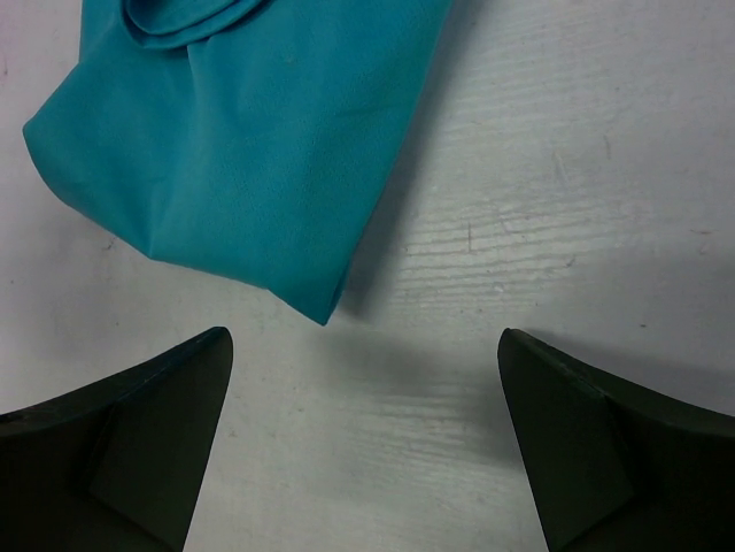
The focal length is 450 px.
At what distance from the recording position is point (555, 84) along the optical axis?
0.500ft

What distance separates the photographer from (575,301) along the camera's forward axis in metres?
0.150

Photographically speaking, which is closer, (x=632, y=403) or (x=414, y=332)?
(x=632, y=403)

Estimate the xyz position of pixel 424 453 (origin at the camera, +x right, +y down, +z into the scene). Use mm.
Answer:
(23, 69, 174)

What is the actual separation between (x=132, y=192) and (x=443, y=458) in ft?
0.626

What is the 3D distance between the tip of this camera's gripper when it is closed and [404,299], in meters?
0.035

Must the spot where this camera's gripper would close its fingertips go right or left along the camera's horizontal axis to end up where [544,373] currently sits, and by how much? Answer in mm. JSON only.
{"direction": "right", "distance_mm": 46}

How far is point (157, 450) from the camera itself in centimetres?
9.8

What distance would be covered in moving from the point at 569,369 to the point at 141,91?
0.232 m

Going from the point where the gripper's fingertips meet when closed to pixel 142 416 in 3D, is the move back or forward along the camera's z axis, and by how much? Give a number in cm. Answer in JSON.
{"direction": "back", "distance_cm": 5.7}

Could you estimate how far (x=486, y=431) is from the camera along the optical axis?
0.163 m

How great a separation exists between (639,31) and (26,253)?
1.178 feet

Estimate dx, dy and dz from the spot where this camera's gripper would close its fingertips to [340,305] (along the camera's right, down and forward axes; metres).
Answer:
(-0.007, -0.006, 0.041)

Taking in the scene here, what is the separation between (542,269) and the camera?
0.154 meters

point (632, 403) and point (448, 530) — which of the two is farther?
point (448, 530)

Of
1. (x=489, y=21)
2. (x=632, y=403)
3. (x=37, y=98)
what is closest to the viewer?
(x=632, y=403)

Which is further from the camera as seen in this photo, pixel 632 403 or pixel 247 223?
pixel 247 223

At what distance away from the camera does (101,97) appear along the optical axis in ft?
0.744

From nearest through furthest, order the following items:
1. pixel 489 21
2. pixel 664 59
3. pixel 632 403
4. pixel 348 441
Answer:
pixel 632 403 → pixel 664 59 → pixel 489 21 → pixel 348 441

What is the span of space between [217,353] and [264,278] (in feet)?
0.138

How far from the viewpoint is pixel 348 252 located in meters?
0.166

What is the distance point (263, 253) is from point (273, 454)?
9.8cm

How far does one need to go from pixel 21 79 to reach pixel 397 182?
0.294m

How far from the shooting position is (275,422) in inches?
8.13

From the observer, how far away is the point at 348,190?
0.162 m

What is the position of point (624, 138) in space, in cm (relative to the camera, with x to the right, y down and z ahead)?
(8.3, -4.3, 14.3)

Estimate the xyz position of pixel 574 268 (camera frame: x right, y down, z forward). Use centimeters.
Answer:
(7.0, -0.2, 15.0)
